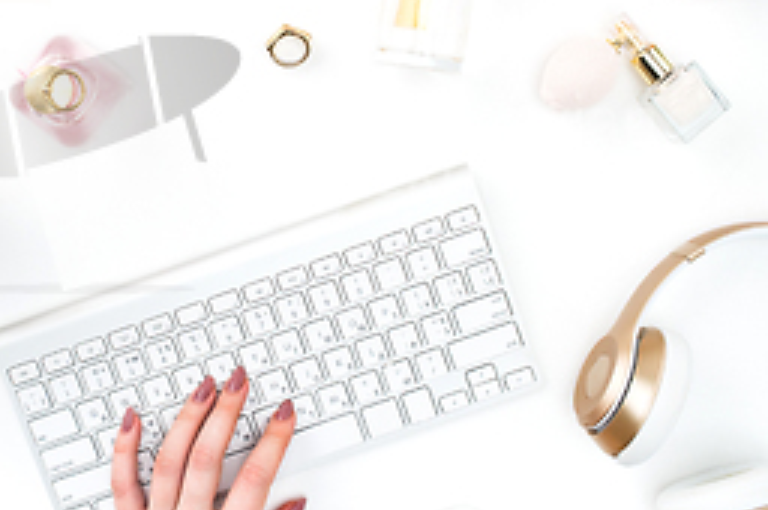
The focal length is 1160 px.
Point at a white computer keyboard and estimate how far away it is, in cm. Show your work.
Location: (292, 331)
Opposite edges: (22, 415), (502, 277)
Span in pixels = √((502 - 22)² + (415 - 277)²) = 499 px
True span ≈ 27.5 cm
Depth = focal length × true span / span in pixels = 1160 × 27.5 / 499 = 63.9 cm
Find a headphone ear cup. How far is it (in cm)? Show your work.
Location: (658, 397)
Opposite edges: (634, 466), (676, 334)
Span in pixels = √((676 - 634)² + (466 - 334)²) = 139 px
True span ≈ 7.4 cm
Depth = focal length × true span / span in pixels = 1160 × 7.4 / 139 = 61.8 cm
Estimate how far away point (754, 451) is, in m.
0.669
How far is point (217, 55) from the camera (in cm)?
65.0
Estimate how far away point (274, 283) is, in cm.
64.1
